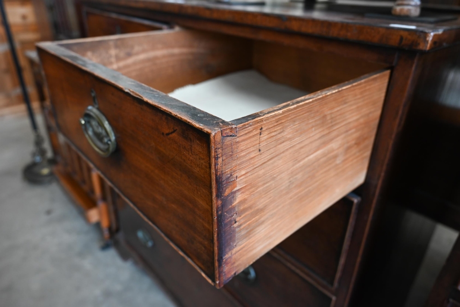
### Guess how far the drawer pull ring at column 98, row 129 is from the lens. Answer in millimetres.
Approximately 660 millimetres.

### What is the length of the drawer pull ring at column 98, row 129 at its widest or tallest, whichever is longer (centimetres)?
It comes to about 9.9 centimetres.

